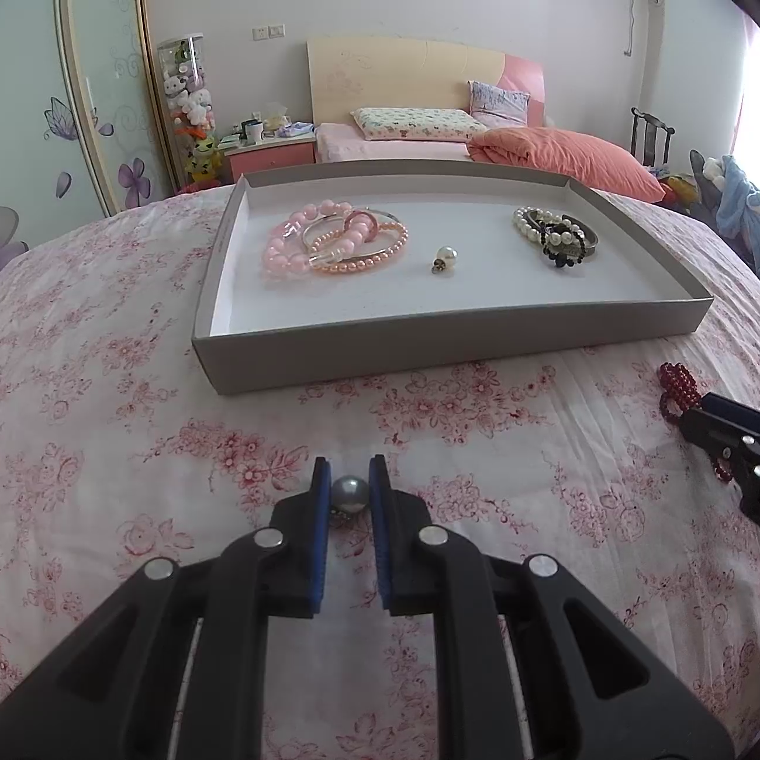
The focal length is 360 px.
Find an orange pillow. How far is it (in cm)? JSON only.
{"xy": [562, 157], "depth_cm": 86.1}
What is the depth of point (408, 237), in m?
0.232
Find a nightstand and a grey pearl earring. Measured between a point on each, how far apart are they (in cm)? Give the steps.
Nightstand: at (270, 154), depth ≈ 153.2 cm
Grey pearl earring: at (350, 494), depth ≈ 11.7 cm
Offset in the image plane ≈ 125.7 cm
Depth offset = 153.2 - 11.7 = 141.5 cm
Straight-line distance = √(offset in the image plane² + depth offset²) = √(125.7² + 141.5²) = 189.3 cm
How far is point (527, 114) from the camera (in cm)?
158.7
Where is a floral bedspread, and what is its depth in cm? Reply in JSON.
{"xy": [59, 445], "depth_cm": 13.7}
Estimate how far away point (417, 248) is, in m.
0.224
